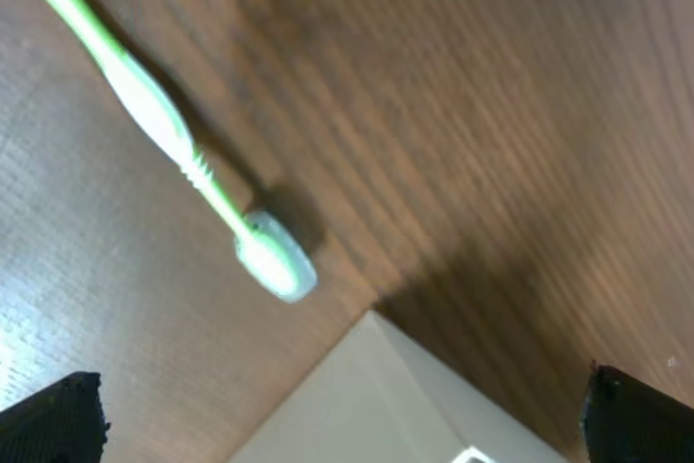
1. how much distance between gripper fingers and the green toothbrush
10.4 cm.
